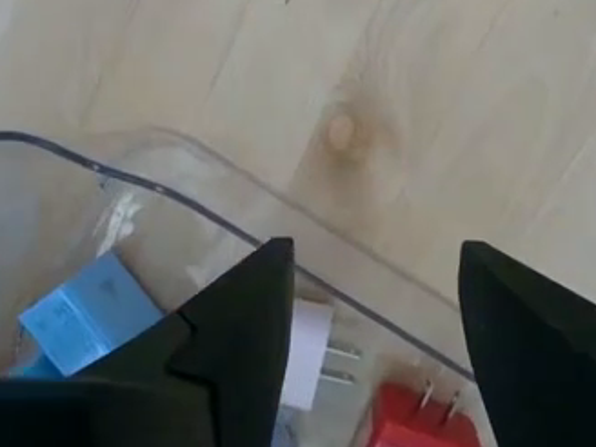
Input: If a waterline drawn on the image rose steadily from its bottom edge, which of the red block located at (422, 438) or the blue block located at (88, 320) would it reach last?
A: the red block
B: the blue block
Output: B
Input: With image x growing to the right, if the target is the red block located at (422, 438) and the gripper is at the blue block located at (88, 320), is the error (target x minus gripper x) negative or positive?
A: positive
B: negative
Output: A
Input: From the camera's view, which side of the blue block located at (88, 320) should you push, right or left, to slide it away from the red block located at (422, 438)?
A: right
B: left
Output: A
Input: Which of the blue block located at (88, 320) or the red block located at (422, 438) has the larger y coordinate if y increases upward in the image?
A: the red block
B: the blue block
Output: B
